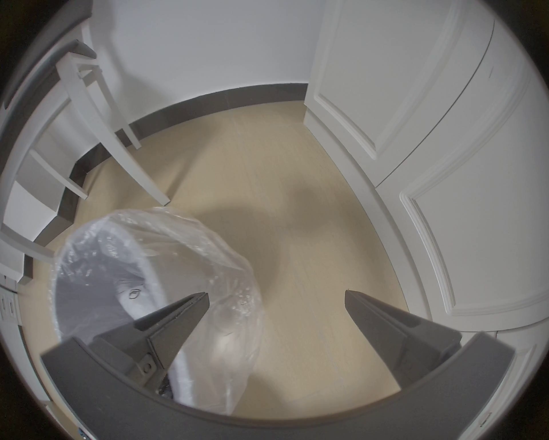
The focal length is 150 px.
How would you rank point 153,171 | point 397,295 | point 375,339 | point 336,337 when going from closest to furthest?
point 375,339 → point 336,337 → point 397,295 → point 153,171

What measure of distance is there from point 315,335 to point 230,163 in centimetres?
51.4

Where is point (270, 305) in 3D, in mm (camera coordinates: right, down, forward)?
(-8, 184, 296)

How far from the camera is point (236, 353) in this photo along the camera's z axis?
9.77 inches

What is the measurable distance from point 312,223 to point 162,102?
0.71 m

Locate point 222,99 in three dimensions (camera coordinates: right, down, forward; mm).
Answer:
(-219, -513, 503)

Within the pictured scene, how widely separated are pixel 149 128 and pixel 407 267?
1018 millimetres

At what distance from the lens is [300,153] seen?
46.8 centimetres

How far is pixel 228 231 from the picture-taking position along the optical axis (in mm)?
351

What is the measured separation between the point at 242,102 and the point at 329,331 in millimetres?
868

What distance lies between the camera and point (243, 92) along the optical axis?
508mm

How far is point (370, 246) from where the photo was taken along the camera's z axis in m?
0.36

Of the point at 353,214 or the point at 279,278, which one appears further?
the point at 353,214

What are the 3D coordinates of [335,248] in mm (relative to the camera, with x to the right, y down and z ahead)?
(154, 70, 354)

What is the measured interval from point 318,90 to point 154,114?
62.4 cm

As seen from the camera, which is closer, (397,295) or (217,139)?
(397,295)

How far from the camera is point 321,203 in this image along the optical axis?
399 mm

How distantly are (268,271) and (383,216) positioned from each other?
32.3 centimetres

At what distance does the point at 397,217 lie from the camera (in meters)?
0.28

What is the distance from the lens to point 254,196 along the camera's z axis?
392 millimetres

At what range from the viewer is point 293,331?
0.28 meters

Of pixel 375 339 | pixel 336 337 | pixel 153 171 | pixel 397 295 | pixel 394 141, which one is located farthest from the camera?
pixel 153 171

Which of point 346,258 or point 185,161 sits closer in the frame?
point 346,258
